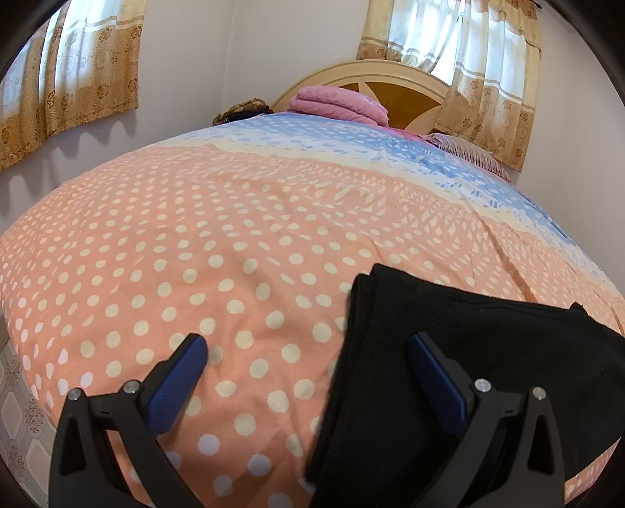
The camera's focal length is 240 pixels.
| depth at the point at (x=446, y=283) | 176 millimeters |
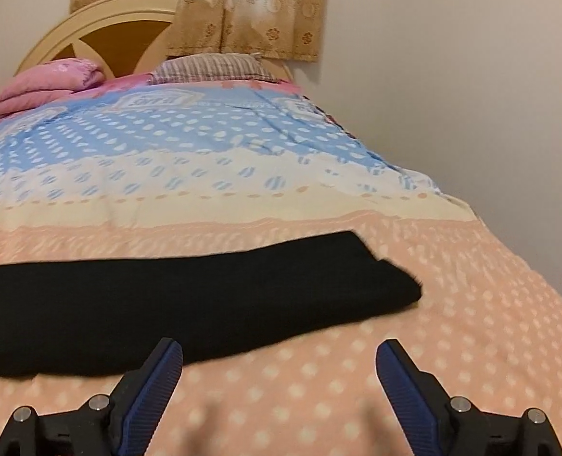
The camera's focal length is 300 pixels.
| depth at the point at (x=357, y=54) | 1680 millimeters |
